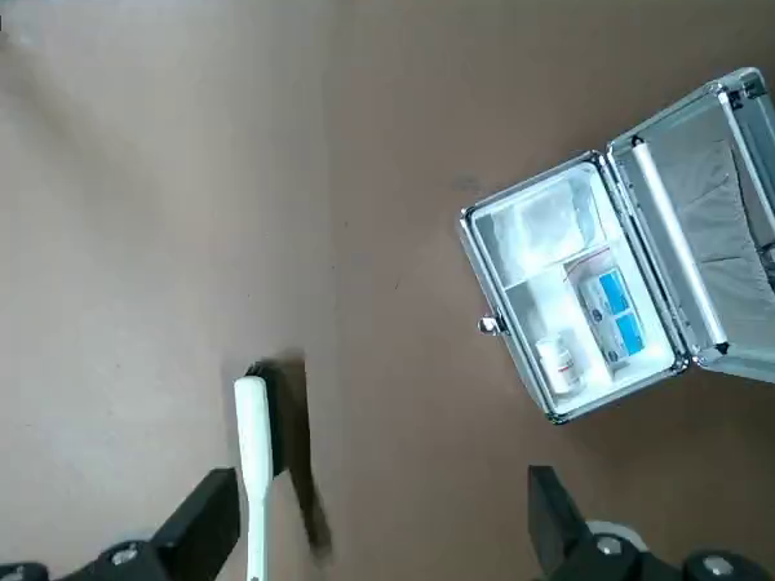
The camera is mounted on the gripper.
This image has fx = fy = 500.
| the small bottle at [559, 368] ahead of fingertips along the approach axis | 370 mm. |
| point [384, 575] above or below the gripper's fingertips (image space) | Below. |
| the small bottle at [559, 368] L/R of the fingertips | Right. |
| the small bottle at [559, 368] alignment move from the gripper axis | Right by 161 mm, down by 65 mm. |
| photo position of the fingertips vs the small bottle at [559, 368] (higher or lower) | Lower. |
